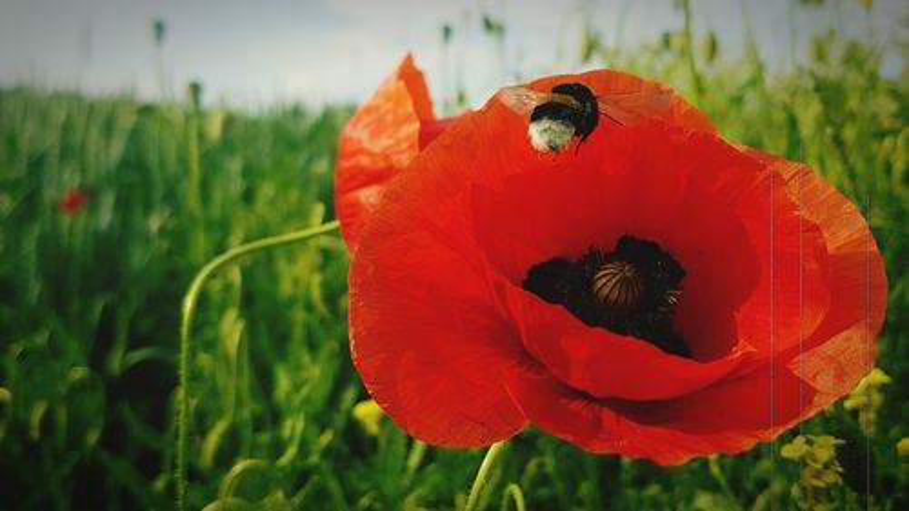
Q: distance from camera to the spot at pixel (424, 244)? Roughly is fine.
A: I'd estimate 16 cm.
Q: I'm wondering how far the poppy petal at (429, 319) is from the black flower center at (617, 290). Roughly is fine.
A: Approximately 3 cm.
Q: What's the depth of the poppy petal at (429, 319) in this frame? Roughly is fine.
A: Estimated at 16 cm.
Q: Find the depth of the seed pod at (619, 286). Roughly is fine.
A: About 17 cm from the camera.
